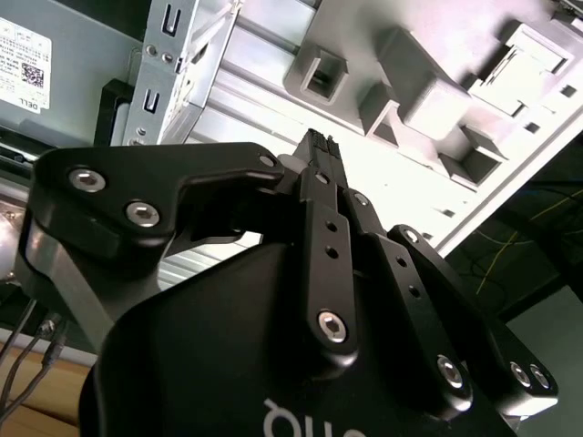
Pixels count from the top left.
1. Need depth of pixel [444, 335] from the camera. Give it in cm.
approx. 8.4 cm
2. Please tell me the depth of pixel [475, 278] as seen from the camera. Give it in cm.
approx. 165.8 cm
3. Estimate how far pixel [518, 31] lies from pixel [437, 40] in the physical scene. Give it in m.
approx. 0.059 m
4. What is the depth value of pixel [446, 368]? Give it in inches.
approx. 2.9 in
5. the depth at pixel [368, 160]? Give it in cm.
approx. 37.8 cm
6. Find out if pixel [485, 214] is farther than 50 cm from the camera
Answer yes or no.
no
